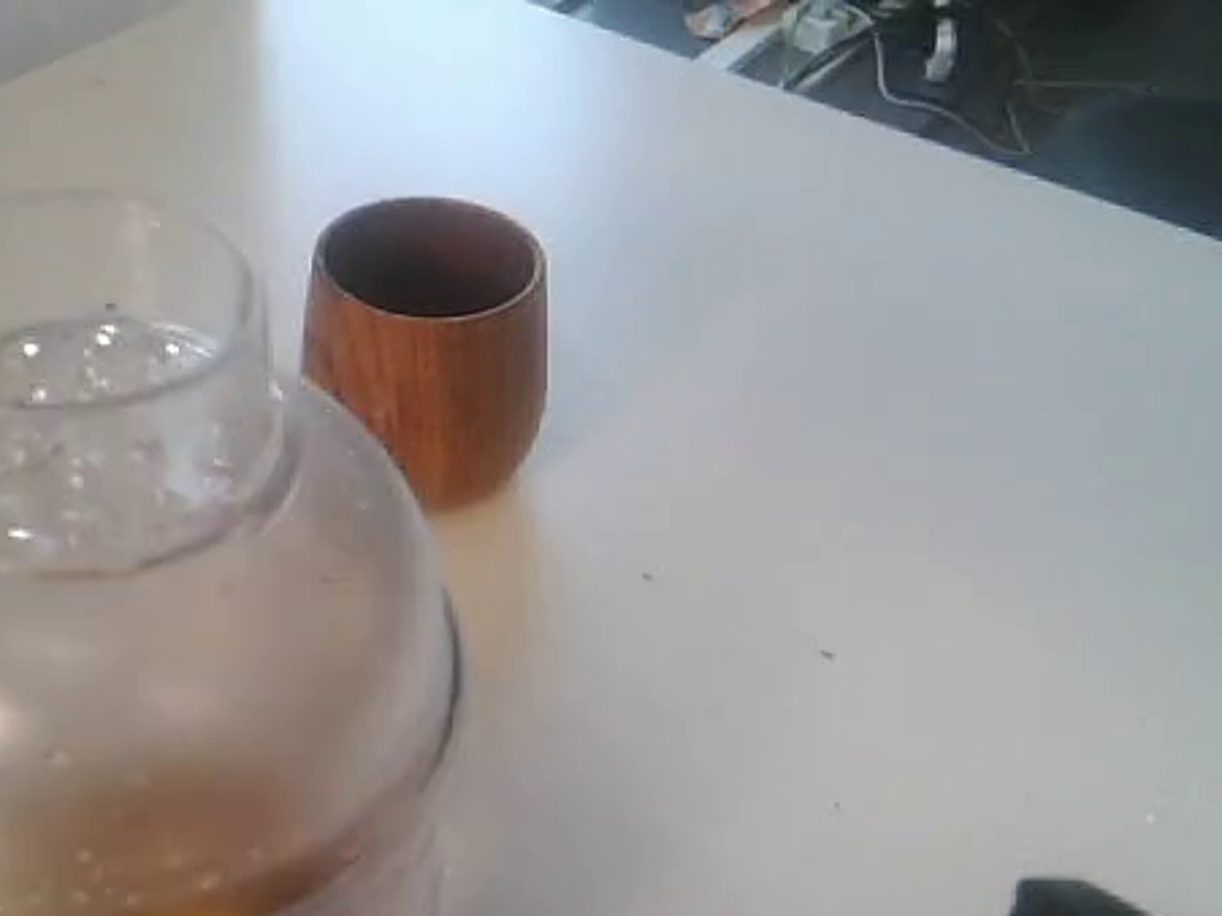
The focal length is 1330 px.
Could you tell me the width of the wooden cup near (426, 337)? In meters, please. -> 0.071 m
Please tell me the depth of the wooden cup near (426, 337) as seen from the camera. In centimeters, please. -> 36.4 cm
